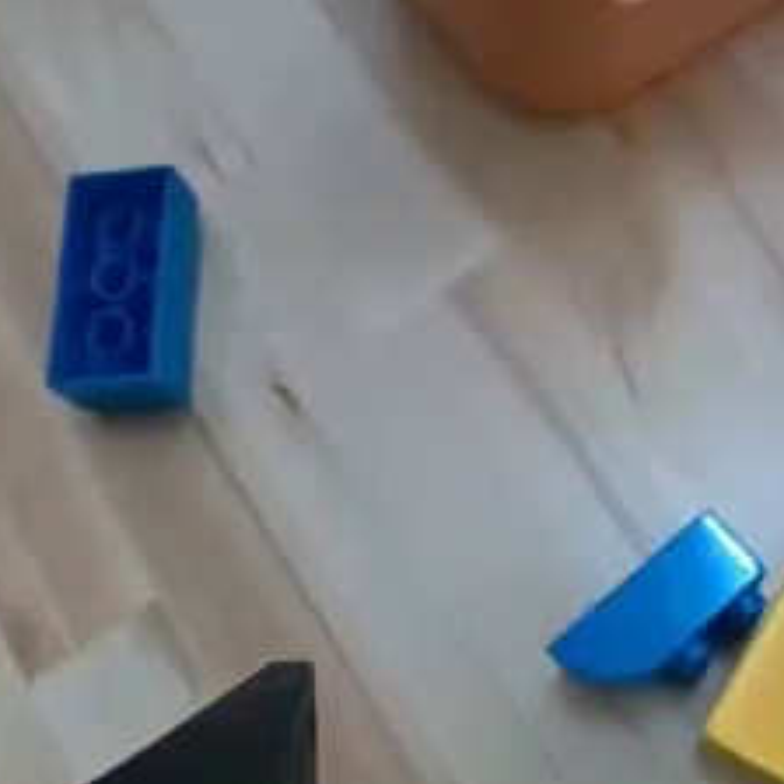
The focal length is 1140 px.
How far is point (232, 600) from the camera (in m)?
0.304
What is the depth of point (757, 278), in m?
0.296
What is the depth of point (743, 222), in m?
0.301
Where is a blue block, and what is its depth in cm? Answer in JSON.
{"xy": [120, 355], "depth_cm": 30.5}
